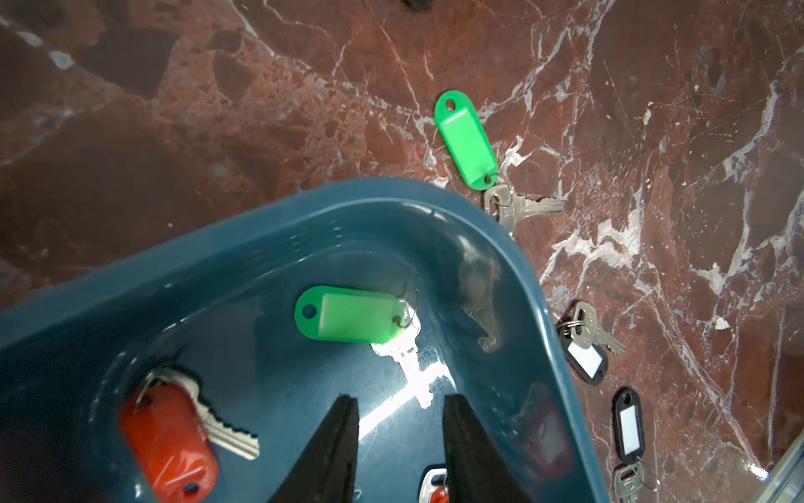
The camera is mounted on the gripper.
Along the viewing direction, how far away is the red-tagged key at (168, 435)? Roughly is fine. 11 centimeters
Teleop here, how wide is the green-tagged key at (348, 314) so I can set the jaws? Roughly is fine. 2 centimeters
